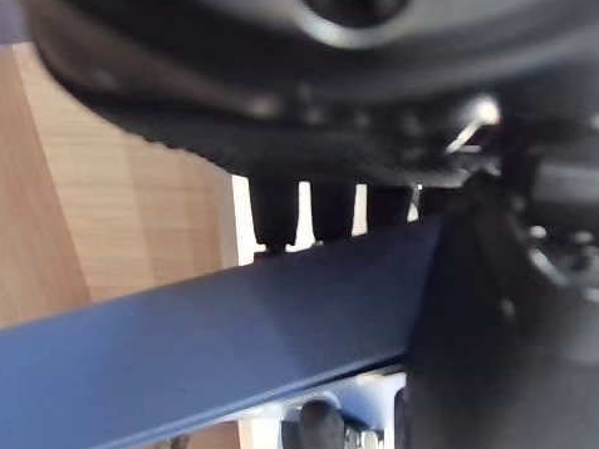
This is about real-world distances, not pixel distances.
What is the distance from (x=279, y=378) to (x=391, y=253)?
0.04 m

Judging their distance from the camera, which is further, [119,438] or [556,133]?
[119,438]

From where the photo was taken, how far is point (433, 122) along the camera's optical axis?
52mm

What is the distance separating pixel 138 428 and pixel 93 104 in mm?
62

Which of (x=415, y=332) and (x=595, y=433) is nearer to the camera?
(x=595, y=433)

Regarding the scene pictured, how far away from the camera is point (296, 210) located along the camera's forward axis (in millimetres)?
107

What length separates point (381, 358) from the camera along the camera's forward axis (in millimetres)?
73

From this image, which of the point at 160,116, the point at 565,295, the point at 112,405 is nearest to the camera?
the point at 565,295

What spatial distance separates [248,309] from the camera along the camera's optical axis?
3.30 inches

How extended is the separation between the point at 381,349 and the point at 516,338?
0.04 meters

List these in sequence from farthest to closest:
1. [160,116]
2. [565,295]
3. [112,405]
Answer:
1. [112,405]
2. [160,116]
3. [565,295]

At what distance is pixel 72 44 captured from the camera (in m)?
0.05

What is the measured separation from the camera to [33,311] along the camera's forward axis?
660mm

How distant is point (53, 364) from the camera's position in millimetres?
83

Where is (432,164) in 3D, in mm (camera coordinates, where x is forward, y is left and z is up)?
(59, -21, 10)

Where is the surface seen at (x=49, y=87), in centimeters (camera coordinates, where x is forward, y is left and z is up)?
(68.2, 39.2, 21.4)

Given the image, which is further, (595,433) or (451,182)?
(451,182)

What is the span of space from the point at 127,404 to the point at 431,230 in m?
0.08

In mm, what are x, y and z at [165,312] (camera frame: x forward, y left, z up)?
(91, 31, -21)

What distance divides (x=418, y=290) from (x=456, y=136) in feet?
0.13

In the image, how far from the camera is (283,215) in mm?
106

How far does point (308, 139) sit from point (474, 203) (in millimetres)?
26

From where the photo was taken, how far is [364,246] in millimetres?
89
